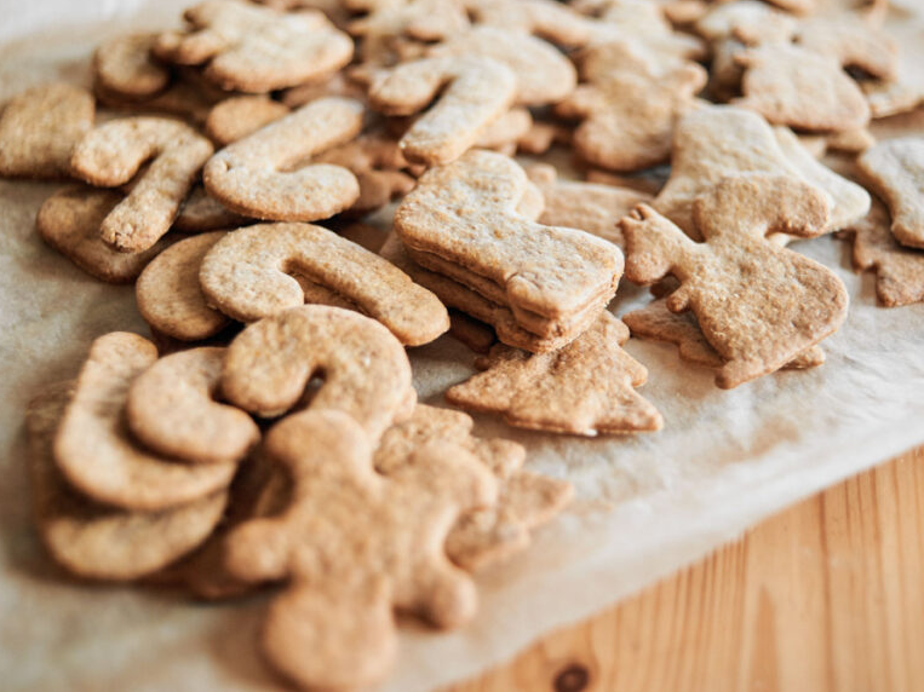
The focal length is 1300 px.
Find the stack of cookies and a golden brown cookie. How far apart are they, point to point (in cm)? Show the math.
Stack of cookies: pixel (505, 252), depth ≈ 33.1 cm
Golden brown cookie: pixel (328, 266), depth ≈ 34.1 cm
Difference in the image plane ≈ 4.7 cm
Depth difference = 34.1 - 33.1 = 1.0 cm
Total distance = √(difference in the image plane² + depth difference²) = √(4.7² + 1.0²) = 4.8 cm
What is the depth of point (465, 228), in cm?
33.9
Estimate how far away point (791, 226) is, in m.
0.361
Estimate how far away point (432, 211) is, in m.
0.344
